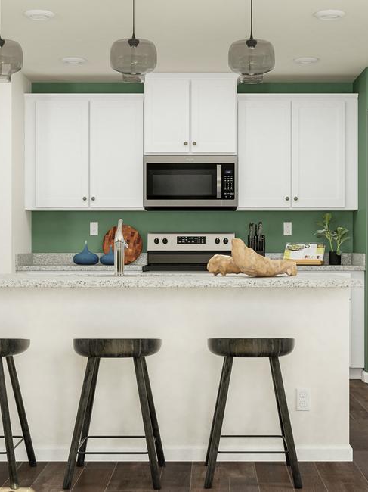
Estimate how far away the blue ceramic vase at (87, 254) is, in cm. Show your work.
Edge pixels: (87, 243), (73, 262)
Real span ≈ 19.9 cm
Apparent span = √((87 - 73)² + (262 - 243)²) = 24 px
Focal length ≈ 640 px
Depth = focal length · real span / apparent span = 640 · 19.9 / 24 = 530.7 cm
